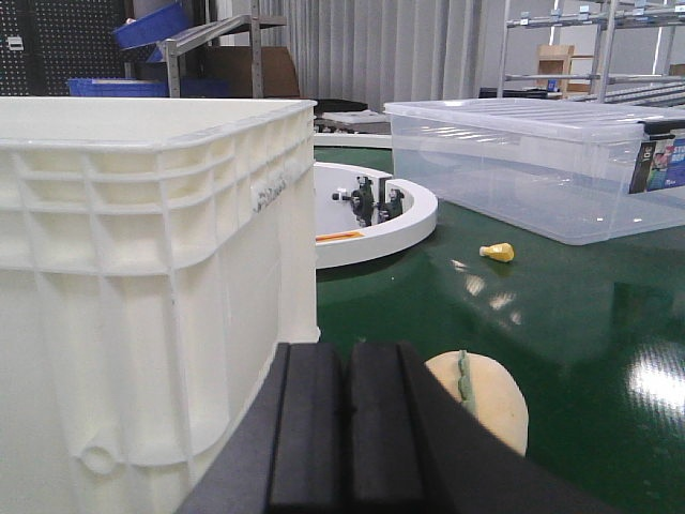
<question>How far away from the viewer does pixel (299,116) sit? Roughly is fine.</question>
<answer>38 centimeters</answer>
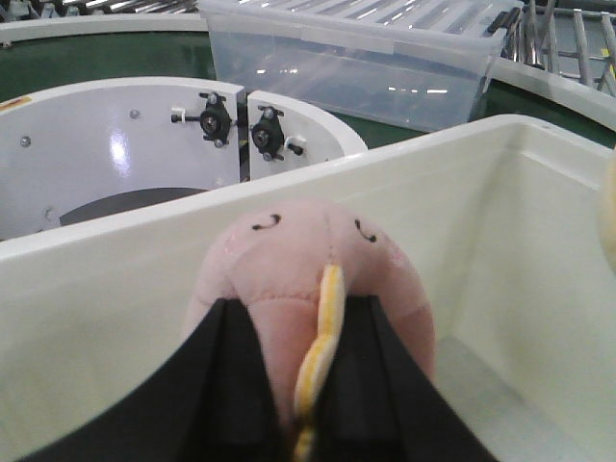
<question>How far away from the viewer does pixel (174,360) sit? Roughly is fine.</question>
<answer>9 centimeters</answer>
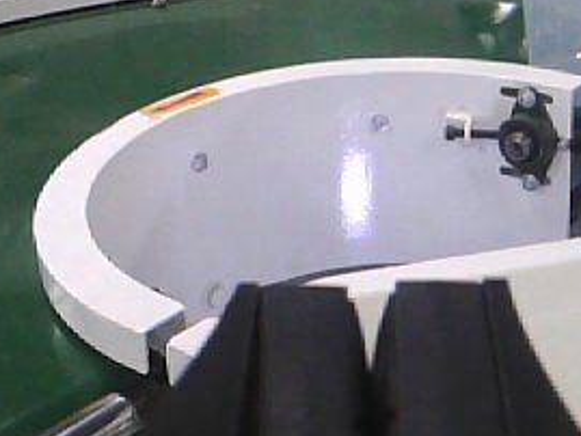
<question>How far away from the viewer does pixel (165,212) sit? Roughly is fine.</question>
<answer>105 centimeters</answer>
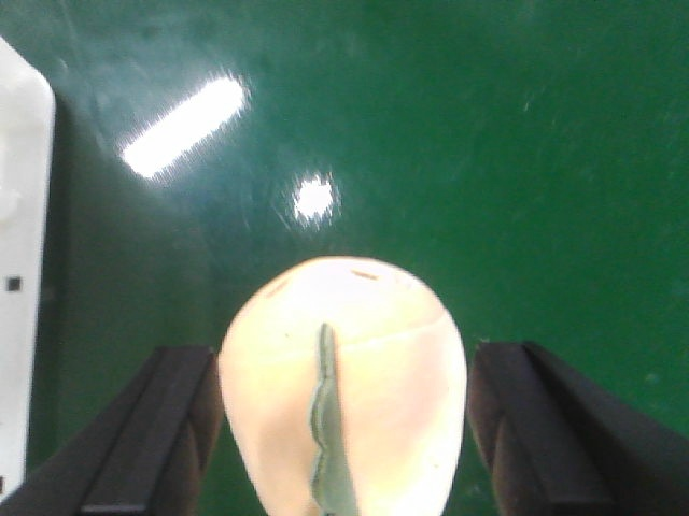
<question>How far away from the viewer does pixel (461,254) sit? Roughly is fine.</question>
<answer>22 centimeters</answer>
